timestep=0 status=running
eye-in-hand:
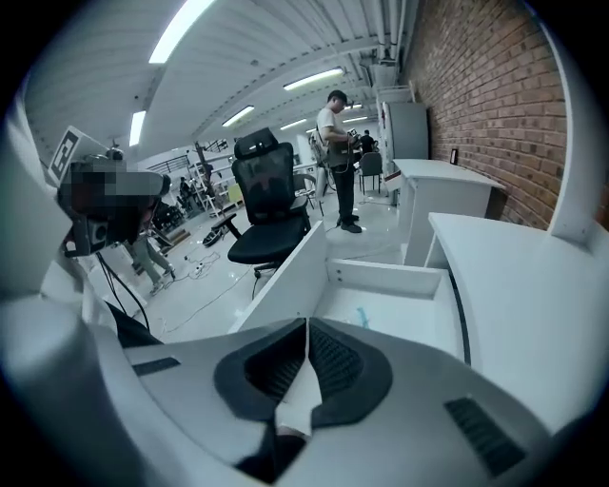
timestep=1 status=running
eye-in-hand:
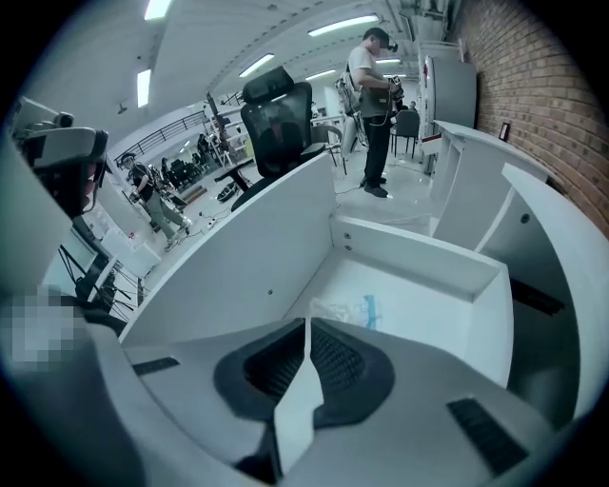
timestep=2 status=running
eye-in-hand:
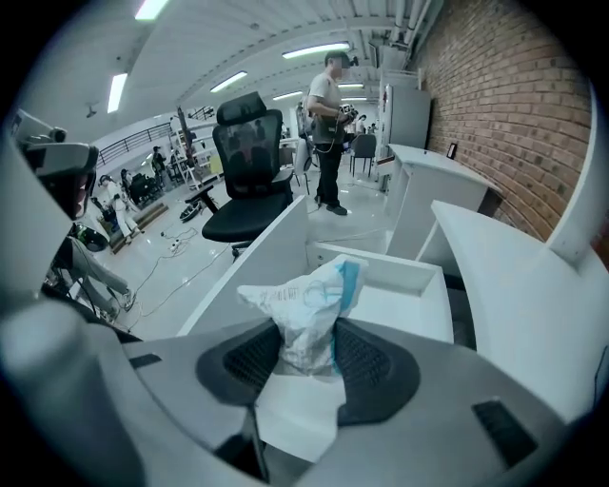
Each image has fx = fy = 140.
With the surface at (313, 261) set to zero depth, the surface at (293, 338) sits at -258 mm.
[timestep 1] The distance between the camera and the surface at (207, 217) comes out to 2036 mm.
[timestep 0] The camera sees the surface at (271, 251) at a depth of 857 mm.
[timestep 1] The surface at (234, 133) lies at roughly 3461 mm from the camera.
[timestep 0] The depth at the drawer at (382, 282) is 336 mm.
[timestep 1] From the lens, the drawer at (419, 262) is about 195 mm away.
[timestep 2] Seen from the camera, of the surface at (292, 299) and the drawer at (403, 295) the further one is the drawer at (403, 295).
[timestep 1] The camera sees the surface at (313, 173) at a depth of 182 mm.
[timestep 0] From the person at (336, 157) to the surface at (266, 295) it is 1580 mm.
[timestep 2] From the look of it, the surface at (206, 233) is 763 mm from the camera.
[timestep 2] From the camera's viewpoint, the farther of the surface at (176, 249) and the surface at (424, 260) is the surface at (176, 249).
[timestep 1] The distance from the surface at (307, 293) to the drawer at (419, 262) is 195 mm.
